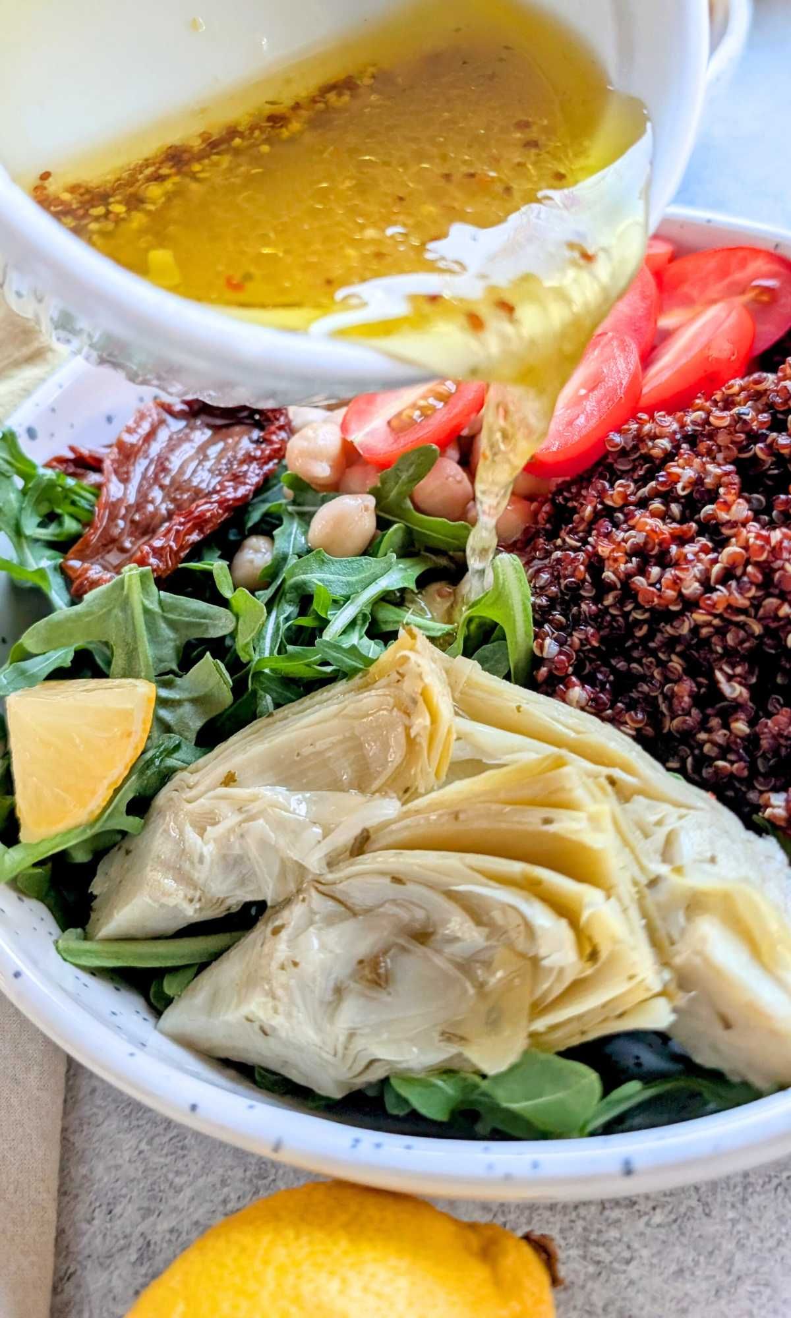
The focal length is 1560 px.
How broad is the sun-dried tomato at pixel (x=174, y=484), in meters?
0.020
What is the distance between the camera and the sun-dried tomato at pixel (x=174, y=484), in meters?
0.236
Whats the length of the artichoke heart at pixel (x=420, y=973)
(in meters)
0.056
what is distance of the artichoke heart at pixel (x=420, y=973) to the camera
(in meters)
0.182
